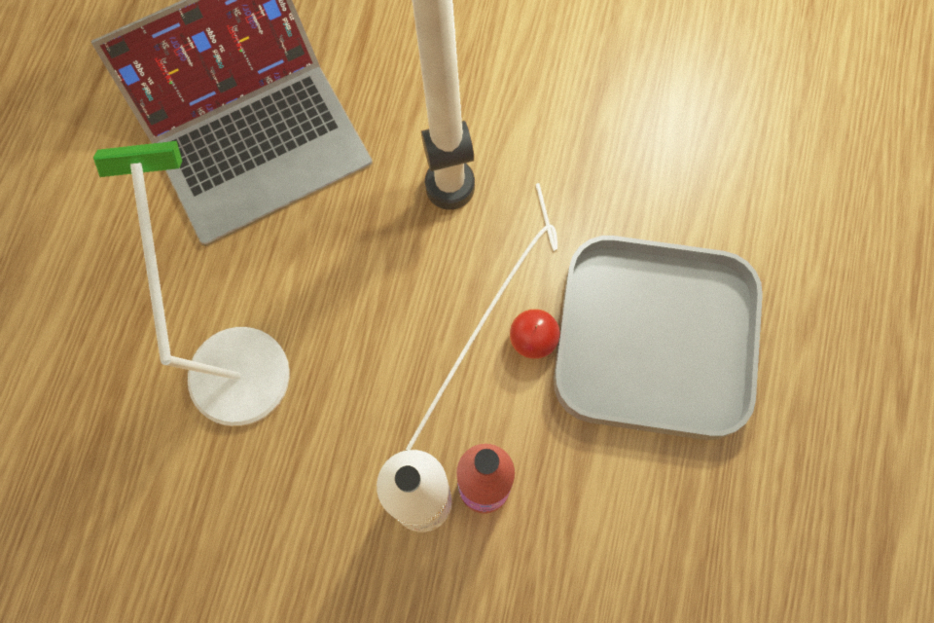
Prompt: Which is farther from the spot the photo was taken from, the laptop at (234,107) or the bottle at (414,491)?
A) the laptop B) the bottle
Response: A) the laptop

Prompt: Say the depth of pixel (838,399).
A) 2.52 m B) 4.58 m C) 1.39 m
Response: C) 1.39 m

Prompt: Guess how far the tray at (659,338) is from the lens.
A) 0.49 m B) 1.41 m C) 2.40 m D) 0.83 m
Response: B) 1.41 m

